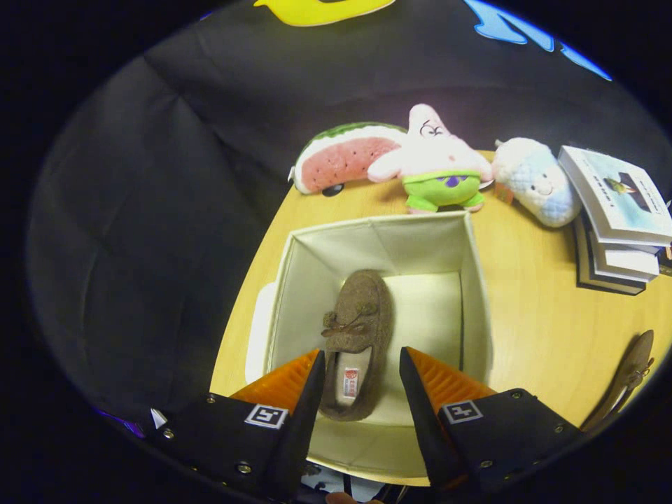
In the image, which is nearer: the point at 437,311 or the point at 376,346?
the point at 376,346

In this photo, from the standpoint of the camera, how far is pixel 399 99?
1.289ft

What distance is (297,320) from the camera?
0.234 metres

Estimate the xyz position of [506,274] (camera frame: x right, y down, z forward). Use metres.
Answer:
(0.256, 0.036, 0.278)

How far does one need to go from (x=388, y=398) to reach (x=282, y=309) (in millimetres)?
196

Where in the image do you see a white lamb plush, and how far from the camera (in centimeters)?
(535, 182), 23.4 centimeters

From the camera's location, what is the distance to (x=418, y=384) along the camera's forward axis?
91 millimetres

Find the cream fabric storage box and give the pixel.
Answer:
(477, 302)

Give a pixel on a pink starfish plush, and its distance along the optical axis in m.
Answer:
(438,164), 0.299 m

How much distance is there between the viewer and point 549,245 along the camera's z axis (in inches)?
10.01

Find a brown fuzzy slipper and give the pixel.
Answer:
(358,329)

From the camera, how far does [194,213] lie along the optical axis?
716 mm

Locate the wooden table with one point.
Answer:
[538,314]

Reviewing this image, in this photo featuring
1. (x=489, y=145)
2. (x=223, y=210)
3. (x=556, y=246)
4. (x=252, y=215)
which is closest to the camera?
(x=556, y=246)

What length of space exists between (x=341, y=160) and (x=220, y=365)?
547 millimetres

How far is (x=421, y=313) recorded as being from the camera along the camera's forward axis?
0.283 meters

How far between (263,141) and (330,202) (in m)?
0.411

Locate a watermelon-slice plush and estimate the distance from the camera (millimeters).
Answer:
(343,157), 419 millimeters

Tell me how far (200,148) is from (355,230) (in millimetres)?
813

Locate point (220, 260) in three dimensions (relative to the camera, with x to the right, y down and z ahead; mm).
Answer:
(-458, 35, 826)

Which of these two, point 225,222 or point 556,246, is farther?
point 225,222

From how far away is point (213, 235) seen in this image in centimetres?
79.7

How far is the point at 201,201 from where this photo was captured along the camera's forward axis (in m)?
0.733
